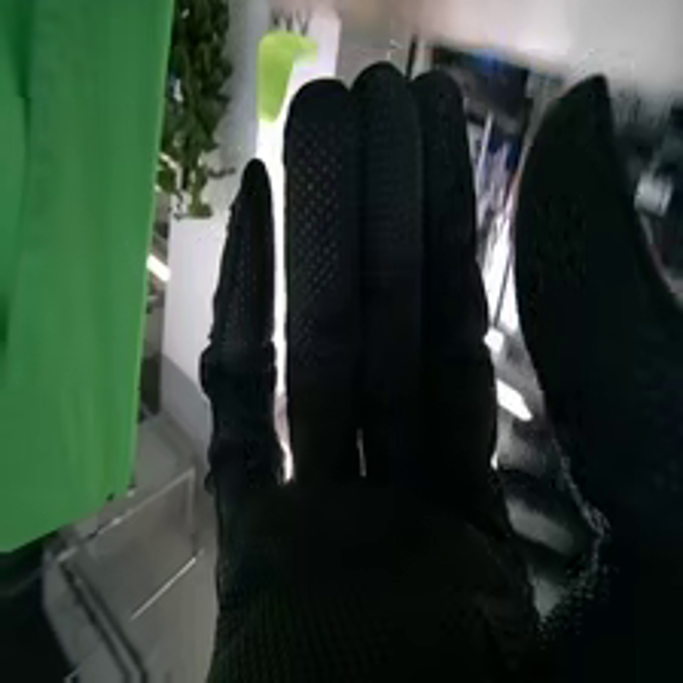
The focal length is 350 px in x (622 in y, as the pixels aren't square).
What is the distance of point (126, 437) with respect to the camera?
1.338 metres

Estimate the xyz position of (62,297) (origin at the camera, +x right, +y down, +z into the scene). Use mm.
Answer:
(-899, -75, 1087)

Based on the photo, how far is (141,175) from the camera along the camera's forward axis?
47.72 inches

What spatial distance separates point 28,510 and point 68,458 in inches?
5.08

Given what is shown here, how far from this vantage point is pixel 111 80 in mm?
1080

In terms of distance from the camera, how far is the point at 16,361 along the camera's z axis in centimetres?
102.7

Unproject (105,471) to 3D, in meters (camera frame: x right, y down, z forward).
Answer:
(-0.908, 0.282, 1.294)

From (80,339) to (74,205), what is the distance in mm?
254

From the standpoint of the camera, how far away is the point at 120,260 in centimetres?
120.8

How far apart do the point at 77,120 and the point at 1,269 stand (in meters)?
0.314

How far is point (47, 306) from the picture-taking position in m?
1.058

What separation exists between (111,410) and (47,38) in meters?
0.701

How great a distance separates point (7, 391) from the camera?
1022 millimetres

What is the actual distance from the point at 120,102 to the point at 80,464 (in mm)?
727

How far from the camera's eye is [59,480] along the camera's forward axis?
1172 millimetres

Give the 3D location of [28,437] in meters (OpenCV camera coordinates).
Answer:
(-1.001, 0.176, 1.082)

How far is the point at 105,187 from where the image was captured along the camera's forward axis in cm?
112.6

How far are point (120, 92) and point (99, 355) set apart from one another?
0.511 metres
